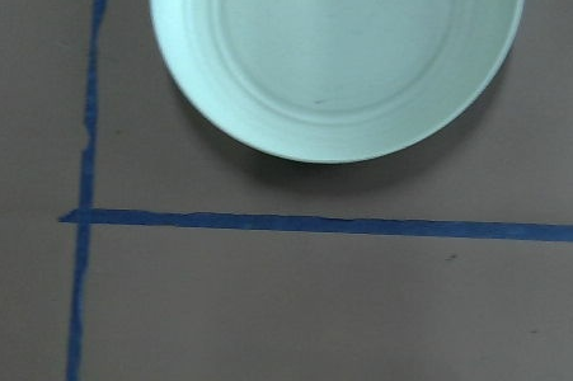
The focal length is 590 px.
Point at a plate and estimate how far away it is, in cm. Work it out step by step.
Location: (324, 48)
Edge pixels: (160, 48), (508, 48)
Apparent size = 508 - 160 = 348 px
Real size ≈ 21.2 cm
Depth = focal length · real size / apparent size = 590 · 21.2 / 348 = 35.9 cm
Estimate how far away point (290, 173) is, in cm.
38.3
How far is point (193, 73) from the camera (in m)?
0.37
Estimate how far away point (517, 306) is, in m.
0.36
